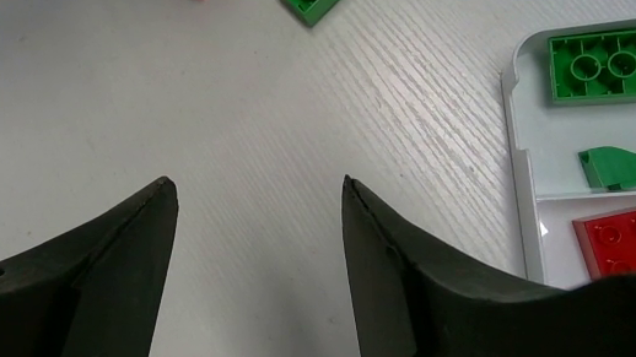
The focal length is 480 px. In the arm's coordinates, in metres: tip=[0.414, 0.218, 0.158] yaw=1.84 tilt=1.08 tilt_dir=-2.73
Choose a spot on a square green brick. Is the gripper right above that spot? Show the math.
Square green brick: at (599, 68)
Where the gripper would land: (329, 203)
Gap right in the picture ≈ 0.139 m
Gap up in the picture ≈ 0.063 m
Picture right, in the arm's axes = (cos(yaw), sin(yaw)) = (cos(1.84), sin(1.84)) = (-0.266, 0.964)
Picture up, in the arm's axes = (-sin(yaw), cos(yaw)) = (-0.964, -0.266)
Move = gap right · picture right + gap up · picture up = 0.139 · (-0.266, 0.964) + 0.063 · (-0.964, -0.266) = (-0.098, 0.117) m
Goal = tip + move = (0.414, 0.218) + (-0.098, 0.117) = (0.316, 0.335) m
Length of the move = √((-0.098)² + 0.117²) = 0.153 m
Lined up (within 0.02 m)? 0.153 ≥ 0.02, so no
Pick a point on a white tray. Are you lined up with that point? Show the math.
White tray: at (546, 134)
Where the gripper would land: (329, 203)
Gap right in the picture ≈ 0.119 m
Gap up in the picture ≈ 0.036 m
Picture right, in the arm's axes = (cos(yaw), sin(yaw)) = (cos(1.84), sin(1.84)) = (-0.266, 0.964)
Picture up, in the arm's axes = (-sin(yaw), cos(yaw)) = (-0.964, -0.266)
Move = gap right · picture right + gap up · picture up = 0.119 · (-0.266, 0.964) + 0.036 · (-0.964, -0.266) = (-0.066, 0.105) m
Goal = tip + move = (0.414, 0.218) + (-0.066, 0.105) = (0.348, 0.323) m
Length of the move = √((-0.066)² + 0.105²) = 0.124 m
Lined up (within 0.02 m)? 0.124 ≥ 0.02, so no
